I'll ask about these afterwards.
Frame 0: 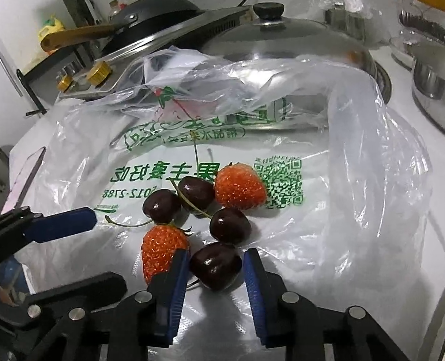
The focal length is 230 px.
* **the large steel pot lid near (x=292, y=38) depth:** 8.6 in
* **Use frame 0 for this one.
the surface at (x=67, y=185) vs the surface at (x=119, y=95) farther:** The surface at (x=119, y=95)
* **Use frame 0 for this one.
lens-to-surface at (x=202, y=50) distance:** 11.2 in
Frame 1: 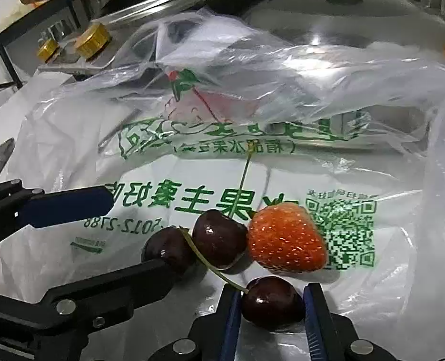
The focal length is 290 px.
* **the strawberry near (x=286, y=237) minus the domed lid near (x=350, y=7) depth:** -3.6 in
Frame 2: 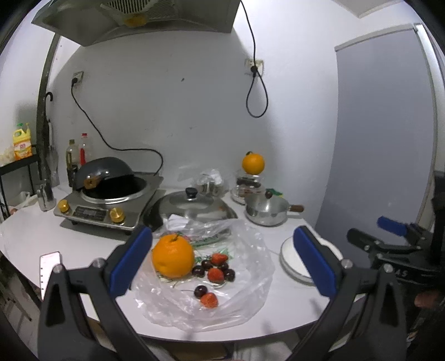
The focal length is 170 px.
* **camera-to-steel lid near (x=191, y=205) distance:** 21.0 in
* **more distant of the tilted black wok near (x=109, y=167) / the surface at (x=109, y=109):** The surface at (x=109, y=109)
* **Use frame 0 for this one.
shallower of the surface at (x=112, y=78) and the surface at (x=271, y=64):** The surface at (x=271, y=64)
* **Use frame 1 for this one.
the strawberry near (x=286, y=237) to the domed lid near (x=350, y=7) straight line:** 8.5 in
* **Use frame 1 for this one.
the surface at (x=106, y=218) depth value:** 7.7 in
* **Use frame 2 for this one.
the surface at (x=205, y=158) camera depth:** 31.9 in
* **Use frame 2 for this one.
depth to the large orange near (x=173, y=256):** 11.8 in
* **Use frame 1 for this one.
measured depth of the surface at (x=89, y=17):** 36.3 in
